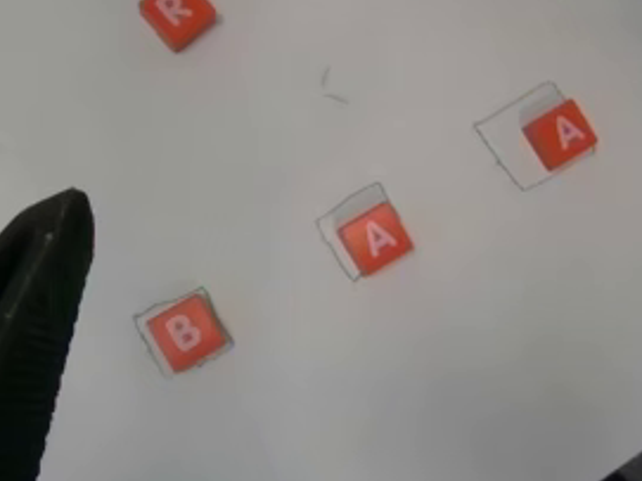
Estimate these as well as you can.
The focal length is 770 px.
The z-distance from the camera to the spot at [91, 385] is 0.39 meters.
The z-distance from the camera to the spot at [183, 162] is 0.41 meters.
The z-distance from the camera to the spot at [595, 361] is 0.43 meters.
